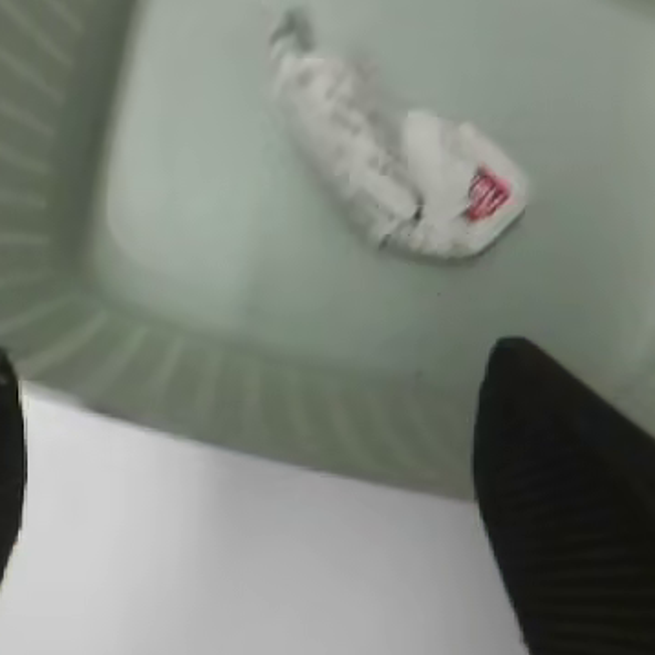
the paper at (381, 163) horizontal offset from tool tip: right by 3 centimeters
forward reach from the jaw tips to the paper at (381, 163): 11 centimeters
